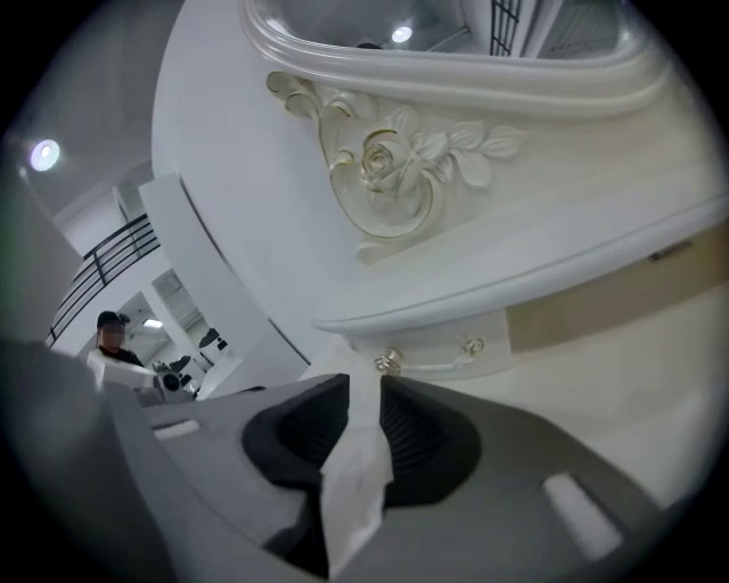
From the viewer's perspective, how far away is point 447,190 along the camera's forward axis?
0.490 feet

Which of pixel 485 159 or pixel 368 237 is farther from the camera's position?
pixel 368 237

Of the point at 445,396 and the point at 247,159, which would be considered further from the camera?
the point at 247,159

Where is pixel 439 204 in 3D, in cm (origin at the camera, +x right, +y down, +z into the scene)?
(7.7, -9.1, 16.0)

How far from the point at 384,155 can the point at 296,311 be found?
568mm

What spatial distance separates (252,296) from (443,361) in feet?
3.159

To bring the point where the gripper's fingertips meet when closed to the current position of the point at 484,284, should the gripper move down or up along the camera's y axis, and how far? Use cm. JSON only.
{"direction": "up", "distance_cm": 5.6}

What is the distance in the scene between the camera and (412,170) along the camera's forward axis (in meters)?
0.142

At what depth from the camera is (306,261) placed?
391mm

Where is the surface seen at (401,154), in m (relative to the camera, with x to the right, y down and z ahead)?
(0.034, -0.130, 0.135)

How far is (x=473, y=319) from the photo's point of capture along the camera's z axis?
95 mm

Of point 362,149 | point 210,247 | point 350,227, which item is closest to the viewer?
point 362,149

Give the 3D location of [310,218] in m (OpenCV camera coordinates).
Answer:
(-0.107, -0.143, 0.310)

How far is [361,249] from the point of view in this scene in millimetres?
245

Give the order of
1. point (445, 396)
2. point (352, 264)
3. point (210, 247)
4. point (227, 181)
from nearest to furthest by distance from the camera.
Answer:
point (445, 396) < point (352, 264) < point (227, 181) < point (210, 247)

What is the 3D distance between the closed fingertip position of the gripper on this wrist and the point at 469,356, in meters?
0.082

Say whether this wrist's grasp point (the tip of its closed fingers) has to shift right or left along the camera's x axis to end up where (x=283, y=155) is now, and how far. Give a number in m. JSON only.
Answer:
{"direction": "left", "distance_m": 0.146}

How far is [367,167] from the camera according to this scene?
15.7cm

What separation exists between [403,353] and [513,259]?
0.105 m

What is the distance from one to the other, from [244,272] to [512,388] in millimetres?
916

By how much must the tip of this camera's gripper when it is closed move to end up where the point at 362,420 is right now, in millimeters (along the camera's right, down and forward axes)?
(4, 81, 47)

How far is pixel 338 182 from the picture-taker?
19.6cm

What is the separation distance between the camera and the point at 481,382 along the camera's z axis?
0.367 ft

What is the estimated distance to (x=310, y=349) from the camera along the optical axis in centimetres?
77.6

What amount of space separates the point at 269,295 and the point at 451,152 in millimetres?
739

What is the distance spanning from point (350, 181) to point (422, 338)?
0.643 feet
